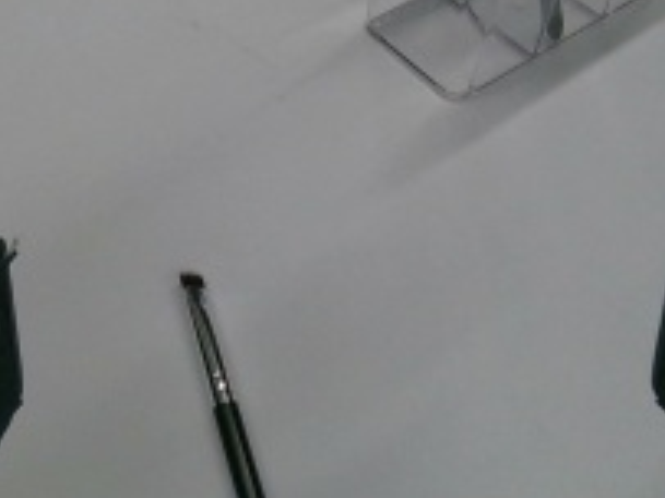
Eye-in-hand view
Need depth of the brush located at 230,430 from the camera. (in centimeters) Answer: around 20.4 cm
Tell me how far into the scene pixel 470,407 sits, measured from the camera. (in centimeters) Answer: around 21.6 cm
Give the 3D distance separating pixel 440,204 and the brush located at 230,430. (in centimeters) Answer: around 10.8 cm
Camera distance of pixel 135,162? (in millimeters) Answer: around 259 mm
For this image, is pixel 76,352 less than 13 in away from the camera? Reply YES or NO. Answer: YES
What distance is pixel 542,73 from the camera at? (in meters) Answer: around 0.294 m
